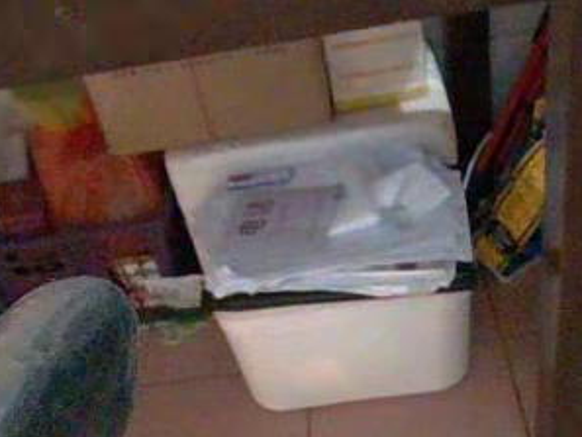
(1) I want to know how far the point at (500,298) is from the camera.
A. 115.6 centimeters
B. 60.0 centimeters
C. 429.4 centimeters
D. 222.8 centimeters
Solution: A.
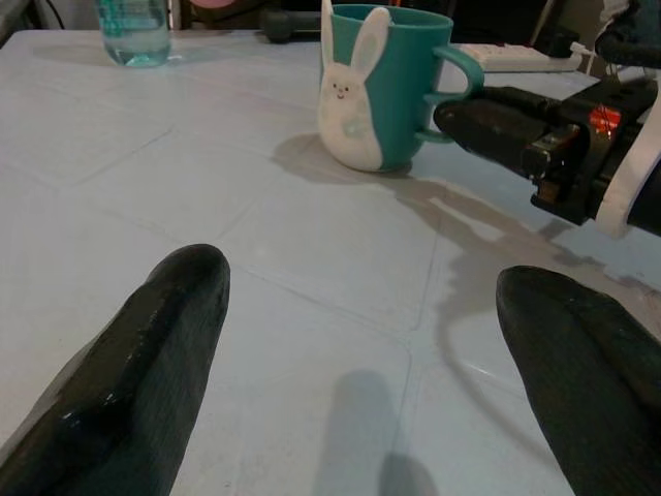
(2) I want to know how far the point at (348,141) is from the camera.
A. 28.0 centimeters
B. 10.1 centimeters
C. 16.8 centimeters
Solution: A.
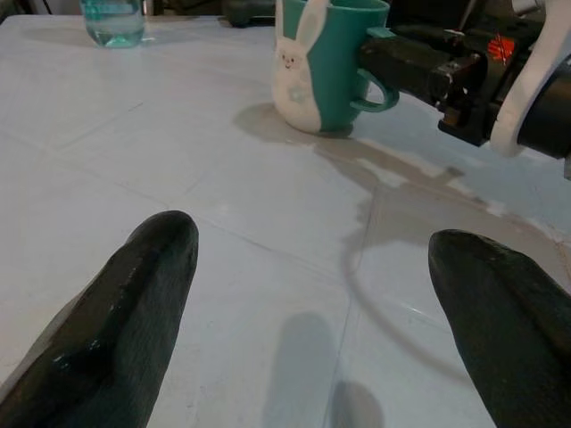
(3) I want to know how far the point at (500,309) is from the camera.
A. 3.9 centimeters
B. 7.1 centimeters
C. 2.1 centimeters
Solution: B.
